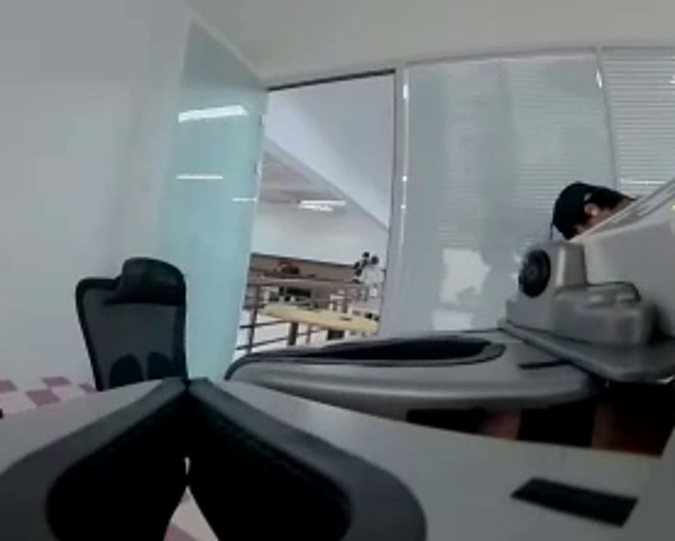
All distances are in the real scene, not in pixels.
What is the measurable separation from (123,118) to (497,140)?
195.7 centimetres

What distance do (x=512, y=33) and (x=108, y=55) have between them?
220.8 cm

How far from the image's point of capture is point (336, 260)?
11.641ft

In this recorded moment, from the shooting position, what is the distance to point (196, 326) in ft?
6.67

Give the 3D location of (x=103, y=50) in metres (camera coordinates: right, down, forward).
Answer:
(-0.958, -0.963, 1.182)

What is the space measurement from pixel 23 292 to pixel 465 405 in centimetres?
152.2

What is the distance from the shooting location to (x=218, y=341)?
225.5 cm

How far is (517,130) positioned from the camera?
6.561ft

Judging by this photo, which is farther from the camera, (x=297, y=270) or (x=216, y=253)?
(x=297, y=270)

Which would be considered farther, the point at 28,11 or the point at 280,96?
the point at 280,96

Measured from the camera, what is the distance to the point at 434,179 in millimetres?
2119

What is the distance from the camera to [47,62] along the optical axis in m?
0.95

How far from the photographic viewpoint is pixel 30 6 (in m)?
0.81

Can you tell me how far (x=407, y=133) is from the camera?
214.5 cm

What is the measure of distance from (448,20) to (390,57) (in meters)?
0.43

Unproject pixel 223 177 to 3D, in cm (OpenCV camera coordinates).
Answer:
(-65.1, -54.6, 206.6)

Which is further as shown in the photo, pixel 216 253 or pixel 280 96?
pixel 280 96
